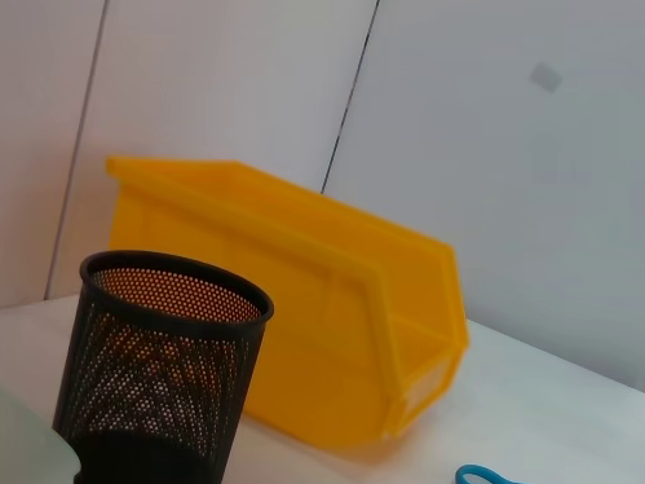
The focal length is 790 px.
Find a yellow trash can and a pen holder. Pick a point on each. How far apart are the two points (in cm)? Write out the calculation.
Yellow trash can: at (366, 339), depth: about 42.4 cm
Pen holder: at (168, 330), depth: about 30.7 cm
Difference in the image plane: about 7.4 cm
Depth difference = 42.4 - 30.7 = 11.7 cm
Total distance = sqrt(difference in the image plane^2 + depth difference^2) = sqrt(7.4^2 + 11.7^2) = 13.8 cm
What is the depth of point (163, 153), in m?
0.59
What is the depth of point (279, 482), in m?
0.41
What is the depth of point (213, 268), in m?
0.38
